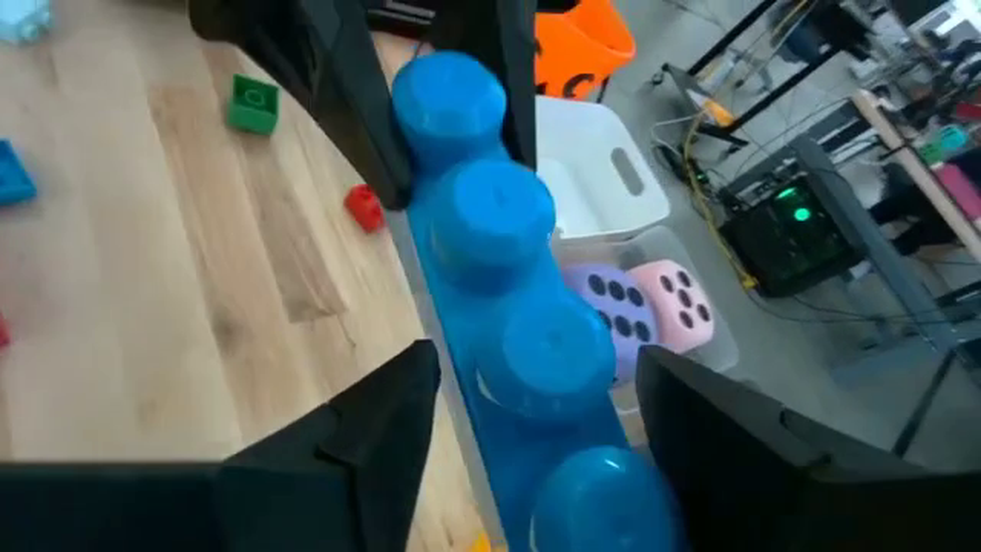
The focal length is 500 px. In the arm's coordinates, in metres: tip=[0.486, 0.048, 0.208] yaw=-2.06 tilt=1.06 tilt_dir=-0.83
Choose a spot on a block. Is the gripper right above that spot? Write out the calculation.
Block: pixel (498, 262)
Going straight down, the gripper lands at: (539, 362)
Error right in the image ≈ -0.016 m
Error up in the image ≈ 0.014 m
Image right, in the arm's axes = (cos(yaw), sin(yaw)) = (cos(-2.06), sin(-2.06)) = (-0.470, -0.883)
Image up, in the arm's axes = (-sin(yaw), cos(yaw)) = (0.883, -0.470)
Move = error right · image right + error up · image up = -0.016 · (-0.470, -0.883) + 0.014 · (0.883, -0.470) = (0.020, 0.008) m
Target = tip + move = (0.486, 0.048) + (0.020, 0.008) = (0.506, 0.056) m
Distance to move = √(0.020² + 0.008²) = 0.022 m
Lined up (within 0.02 m)? 0.022 ≥ 0.02, so no
